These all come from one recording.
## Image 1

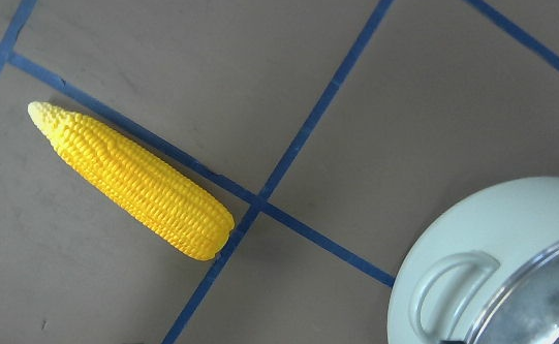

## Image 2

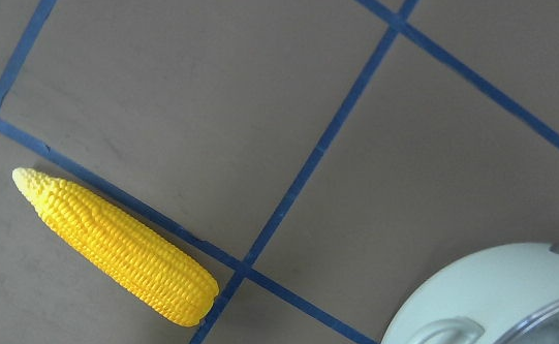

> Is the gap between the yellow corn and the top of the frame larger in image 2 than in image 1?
yes
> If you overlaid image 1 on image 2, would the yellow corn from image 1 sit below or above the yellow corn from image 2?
above
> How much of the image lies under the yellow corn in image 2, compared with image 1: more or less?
less
